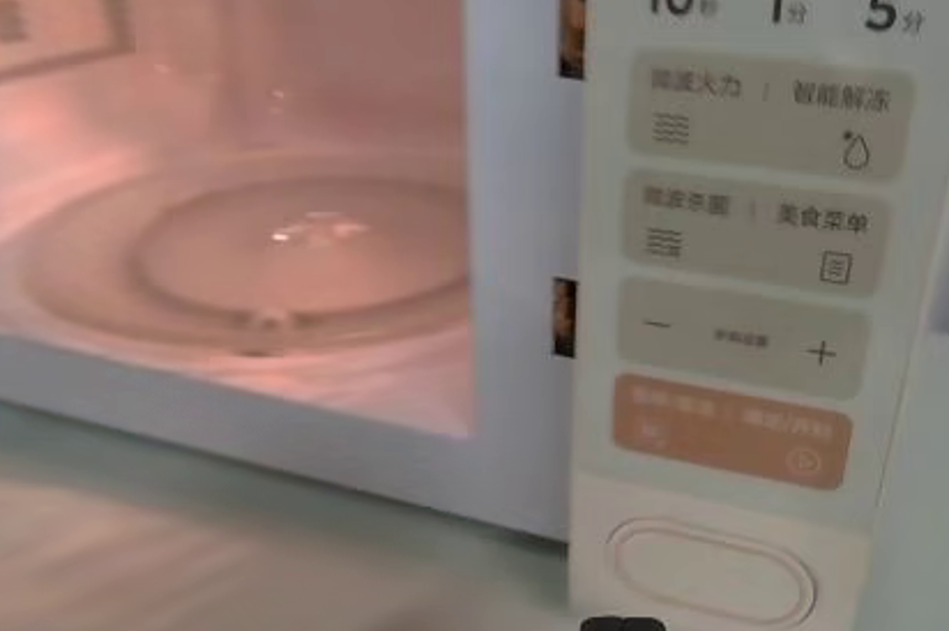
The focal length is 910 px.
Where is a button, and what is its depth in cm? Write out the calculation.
Position in the image: (682, 565)
Edges: (609, 549), (816, 596)
Apparent span = √((816 − 609)² + (596 − 549)²) = 212 px
True span ≈ 5.7 cm
Depth = focal length × true span / apparent span = 910 × 5.7 / 212 = 24.5 cm
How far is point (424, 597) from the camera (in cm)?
29.2
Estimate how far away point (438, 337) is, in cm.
34.5
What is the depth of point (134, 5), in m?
0.511
